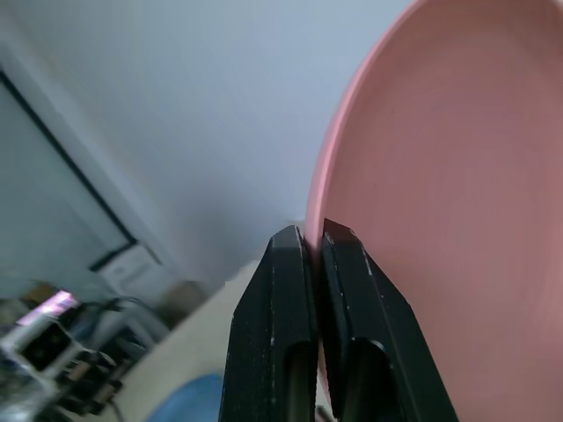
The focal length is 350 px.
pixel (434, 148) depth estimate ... 0.12 m
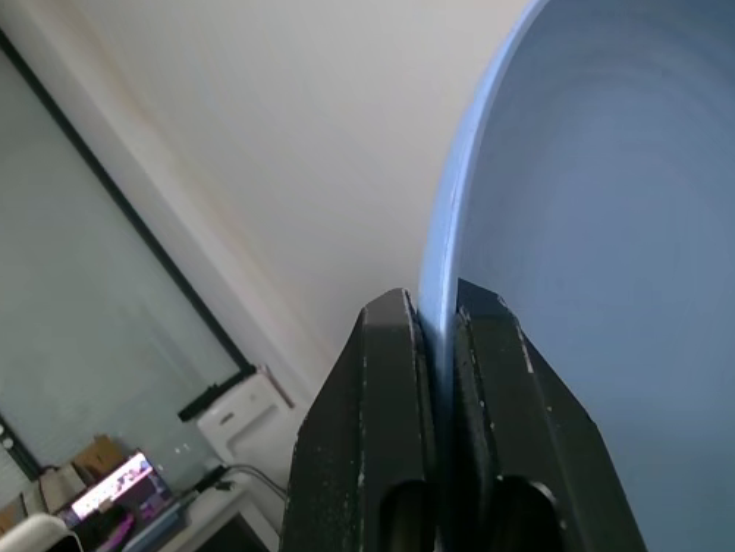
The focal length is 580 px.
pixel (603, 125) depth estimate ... 0.14 m
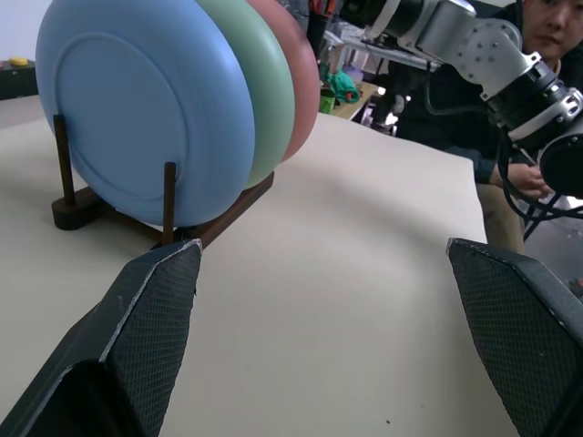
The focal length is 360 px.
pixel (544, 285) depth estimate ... 0.07 m
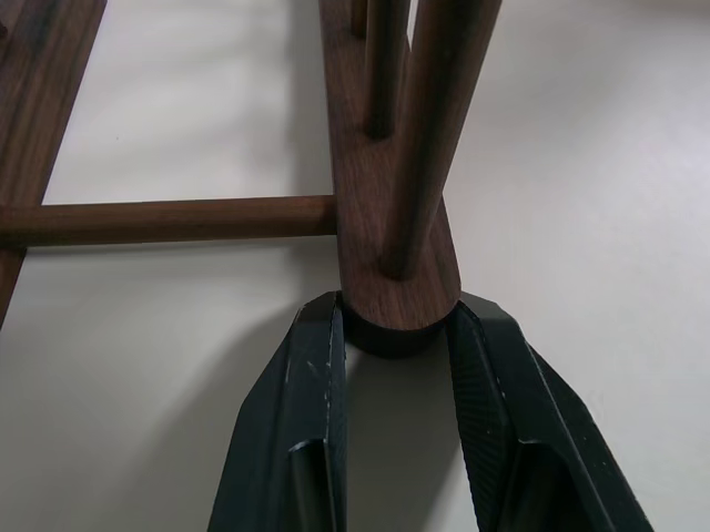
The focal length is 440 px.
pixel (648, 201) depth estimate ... 0.13 m
